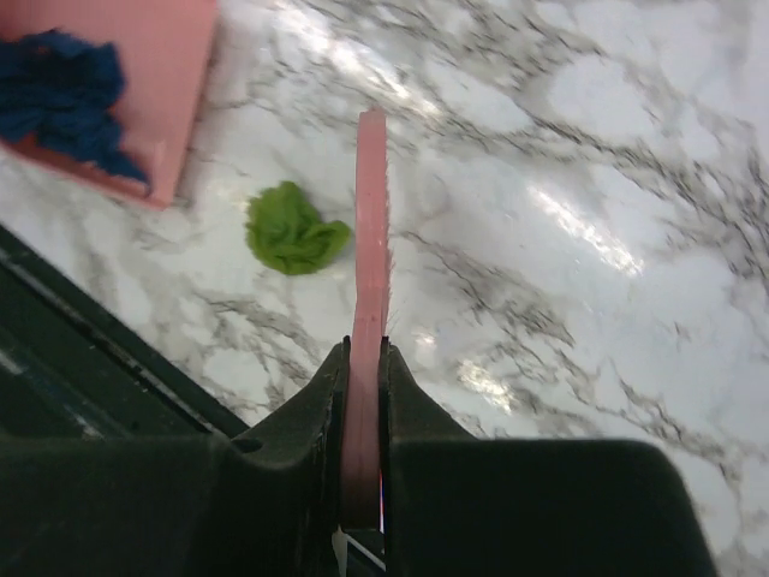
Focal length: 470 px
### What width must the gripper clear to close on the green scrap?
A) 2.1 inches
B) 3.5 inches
A

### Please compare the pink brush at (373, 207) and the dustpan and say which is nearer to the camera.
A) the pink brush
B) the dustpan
A

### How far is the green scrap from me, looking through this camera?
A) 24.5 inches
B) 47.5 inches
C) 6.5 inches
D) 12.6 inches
D

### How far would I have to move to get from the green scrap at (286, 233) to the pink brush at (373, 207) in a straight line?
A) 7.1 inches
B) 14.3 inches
A

